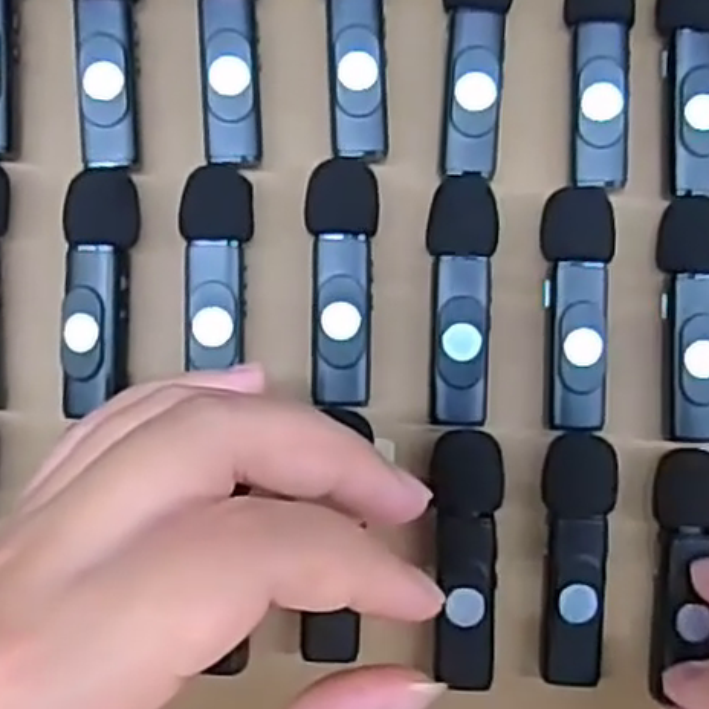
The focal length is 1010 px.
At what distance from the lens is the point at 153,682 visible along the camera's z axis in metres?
0.157

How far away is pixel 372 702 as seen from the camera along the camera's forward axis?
18.1 centimetres

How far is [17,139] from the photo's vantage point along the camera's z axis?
0.889ft

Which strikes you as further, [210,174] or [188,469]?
[210,174]

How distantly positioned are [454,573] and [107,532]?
119 millimetres

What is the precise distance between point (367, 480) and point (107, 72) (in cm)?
13.4

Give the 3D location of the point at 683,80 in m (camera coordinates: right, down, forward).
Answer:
(0.088, -0.074, 0.267)

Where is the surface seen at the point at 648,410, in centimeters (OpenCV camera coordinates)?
(8.1, 1.5, 27.9)

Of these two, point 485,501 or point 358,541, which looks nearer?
point 358,541

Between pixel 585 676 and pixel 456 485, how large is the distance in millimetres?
60

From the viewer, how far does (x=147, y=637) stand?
0.157 m

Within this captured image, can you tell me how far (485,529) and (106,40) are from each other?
0.529 ft

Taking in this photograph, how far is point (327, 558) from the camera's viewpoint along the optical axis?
0.171m

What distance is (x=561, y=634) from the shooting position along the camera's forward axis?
0.875ft

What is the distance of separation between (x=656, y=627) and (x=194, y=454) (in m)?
0.155

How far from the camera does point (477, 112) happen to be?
0.869 ft

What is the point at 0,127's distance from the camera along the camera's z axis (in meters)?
0.261

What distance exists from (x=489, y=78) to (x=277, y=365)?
0.096m

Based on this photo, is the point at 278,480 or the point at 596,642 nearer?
the point at 278,480

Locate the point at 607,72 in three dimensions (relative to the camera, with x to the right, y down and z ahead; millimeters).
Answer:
(68, -75, 266)

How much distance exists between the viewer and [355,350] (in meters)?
0.261
